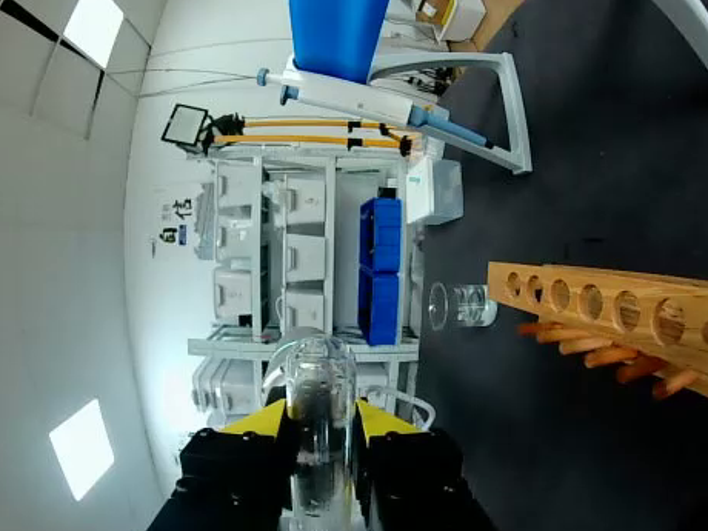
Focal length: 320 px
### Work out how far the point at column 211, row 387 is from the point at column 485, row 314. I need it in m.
1.897

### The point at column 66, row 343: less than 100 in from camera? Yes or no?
Yes

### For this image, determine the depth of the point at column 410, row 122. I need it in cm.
27.3

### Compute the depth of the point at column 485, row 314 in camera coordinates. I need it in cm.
41.4

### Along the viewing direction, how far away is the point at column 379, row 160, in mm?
2082

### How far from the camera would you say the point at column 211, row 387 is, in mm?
1810

